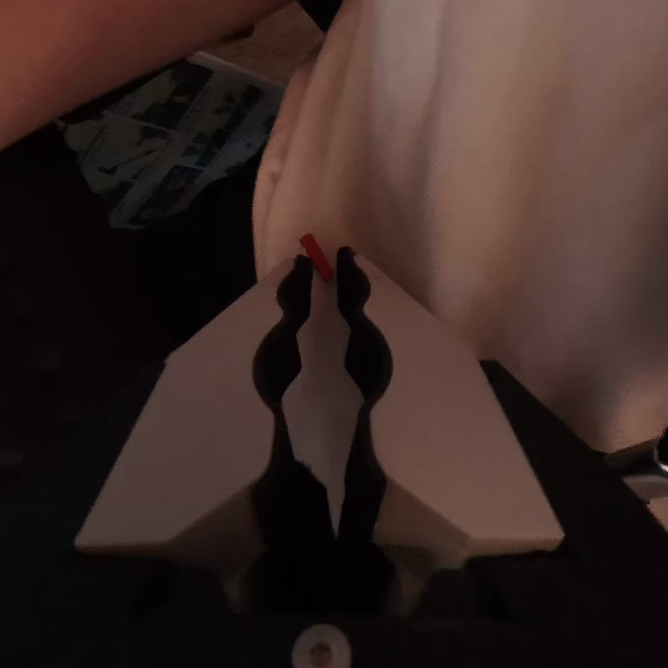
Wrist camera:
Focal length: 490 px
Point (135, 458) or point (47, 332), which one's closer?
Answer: point (135, 458)
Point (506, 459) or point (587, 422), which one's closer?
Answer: point (506, 459)
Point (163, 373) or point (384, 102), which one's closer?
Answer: point (163, 373)
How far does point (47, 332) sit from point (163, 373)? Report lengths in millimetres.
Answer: 90
